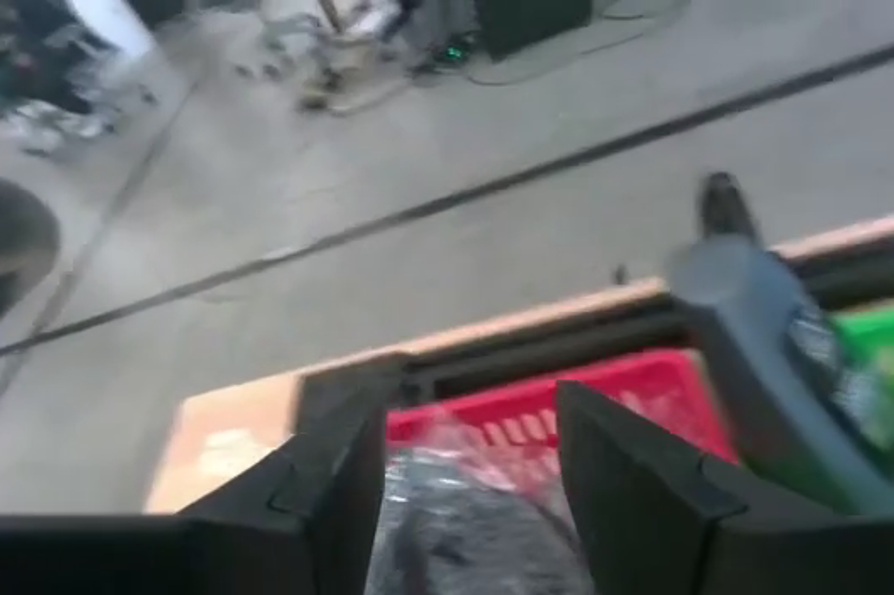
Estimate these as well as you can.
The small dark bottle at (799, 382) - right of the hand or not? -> Yes.
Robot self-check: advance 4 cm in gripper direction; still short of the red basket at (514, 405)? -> Yes.
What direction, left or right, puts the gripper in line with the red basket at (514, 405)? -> right
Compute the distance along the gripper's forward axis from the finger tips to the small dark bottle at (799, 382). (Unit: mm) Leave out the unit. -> 16
